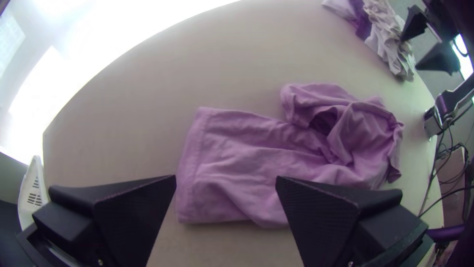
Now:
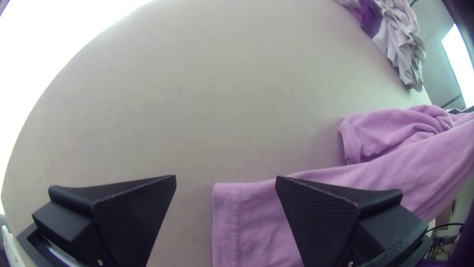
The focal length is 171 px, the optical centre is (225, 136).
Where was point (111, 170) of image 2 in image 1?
[173, 91]
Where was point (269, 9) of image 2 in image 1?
[278, 21]
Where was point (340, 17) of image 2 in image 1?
[336, 26]
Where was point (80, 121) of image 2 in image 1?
[155, 69]
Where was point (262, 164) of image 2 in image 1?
[261, 92]
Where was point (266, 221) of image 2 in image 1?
[260, 117]
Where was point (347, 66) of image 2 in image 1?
[330, 55]
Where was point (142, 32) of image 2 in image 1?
[198, 30]
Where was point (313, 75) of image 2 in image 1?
[300, 57]
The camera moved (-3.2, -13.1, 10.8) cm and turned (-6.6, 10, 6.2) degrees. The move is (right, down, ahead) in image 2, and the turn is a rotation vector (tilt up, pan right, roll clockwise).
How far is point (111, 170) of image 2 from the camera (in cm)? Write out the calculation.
Same point in image 1: (173, 91)
Lens distortion: too large to triangulate
Depth by eye ≈ 14.0 cm
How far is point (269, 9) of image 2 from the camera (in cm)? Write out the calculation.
Same point in image 1: (278, 21)
Lens distortion: too large to triangulate
Depth by eye ≈ 21.7 cm
